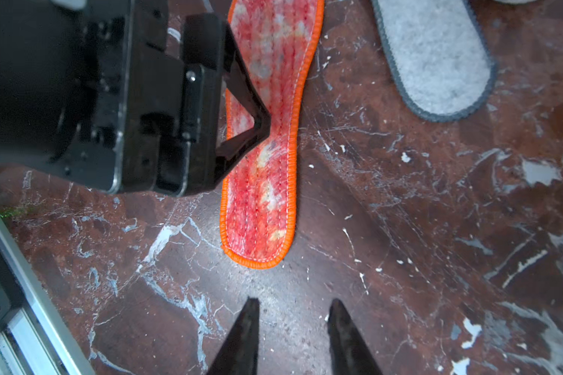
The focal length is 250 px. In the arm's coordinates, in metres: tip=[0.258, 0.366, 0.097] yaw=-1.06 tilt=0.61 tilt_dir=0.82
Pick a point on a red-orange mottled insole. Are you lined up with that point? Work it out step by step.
Red-orange mottled insole: pixel (278, 3)
Where the gripper would land if lowered vertically: (317, 257)
Offset right in the picture ≈ -0.028 m
Offset up in the picture ≈ 0.176 m
Picture right, in the arm's axes = (cos(yaw), sin(yaw)) = (cos(-1.06), sin(-1.06)) = (0.489, -0.872)
Picture up, in the arm's axes = (-sin(yaw), cos(yaw)) = (0.872, 0.489)
Move = offset right × picture right + offset up × picture up = -0.028 × (0.489, -0.872) + 0.176 × (0.872, 0.489) = (0.140, 0.110) m
New position = tip + move = (0.258, 0.366) + (0.140, 0.110) = (0.398, 0.476) m
Distance to move = √(0.140² + 0.110²) = 0.178 m
Lined up (within 0.02 m)? 0.178 ≥ 0.02, so no
